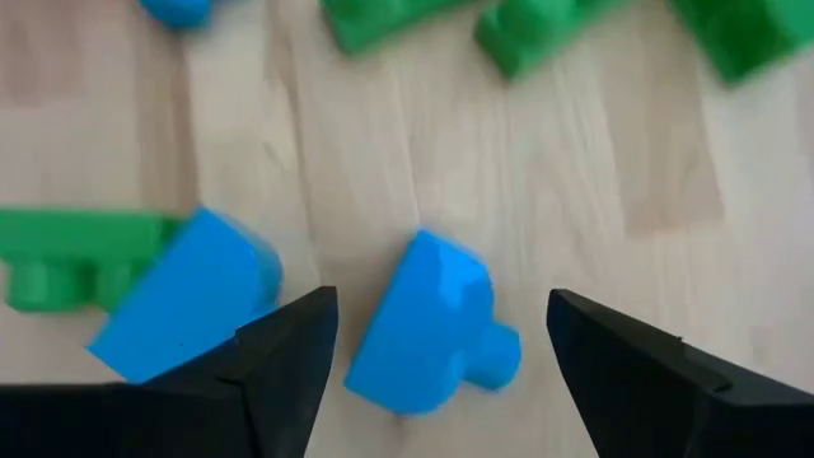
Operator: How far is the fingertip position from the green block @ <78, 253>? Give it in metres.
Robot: 0.135
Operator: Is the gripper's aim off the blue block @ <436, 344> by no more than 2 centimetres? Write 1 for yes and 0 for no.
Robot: 0
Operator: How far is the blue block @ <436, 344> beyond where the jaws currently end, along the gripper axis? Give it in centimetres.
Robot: 2.7
